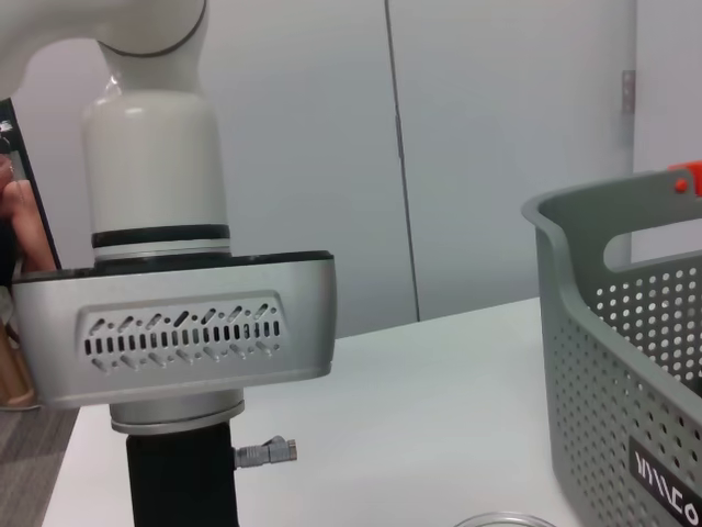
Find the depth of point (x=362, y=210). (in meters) 0.747m
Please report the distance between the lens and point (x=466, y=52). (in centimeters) 69.2cm
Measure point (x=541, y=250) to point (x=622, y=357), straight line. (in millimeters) 101mm
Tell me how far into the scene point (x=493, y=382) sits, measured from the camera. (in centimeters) 58.1cm
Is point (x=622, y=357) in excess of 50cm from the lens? nope
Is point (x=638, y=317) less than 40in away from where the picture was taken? yep
